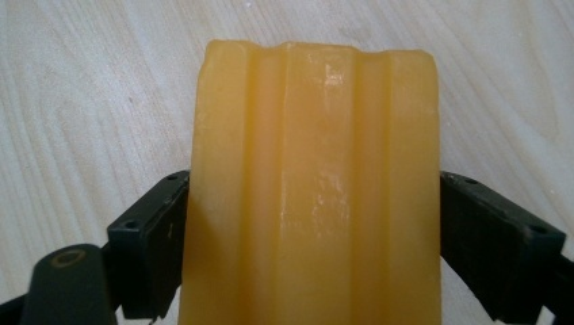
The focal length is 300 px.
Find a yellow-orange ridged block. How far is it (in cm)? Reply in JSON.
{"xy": [313, 236], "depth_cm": 6.9}
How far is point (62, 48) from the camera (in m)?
0.116
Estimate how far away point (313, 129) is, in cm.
7.1
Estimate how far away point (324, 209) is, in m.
0.069
